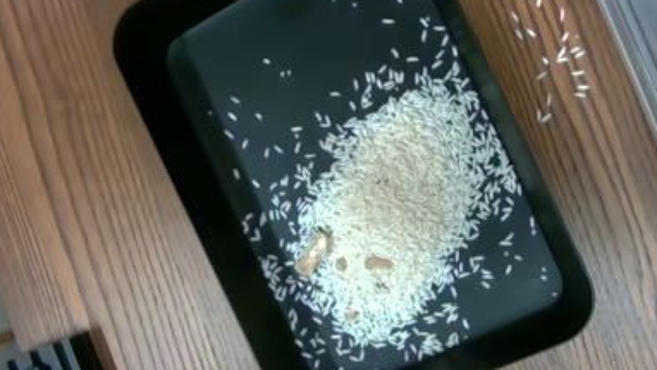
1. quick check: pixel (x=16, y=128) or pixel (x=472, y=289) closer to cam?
pixel (x=472, y=289)
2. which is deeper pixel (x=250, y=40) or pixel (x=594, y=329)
pixel (x=250, y=40)
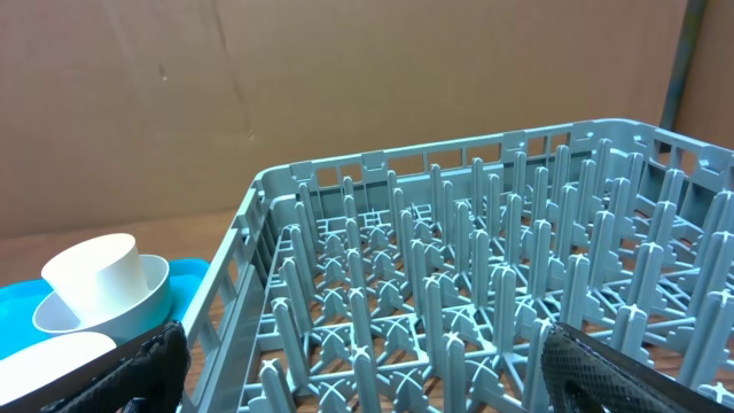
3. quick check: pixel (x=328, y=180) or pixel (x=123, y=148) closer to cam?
pixel (x=328, y=180)
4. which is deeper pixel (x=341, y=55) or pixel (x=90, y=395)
pixel (x=341, y=55)
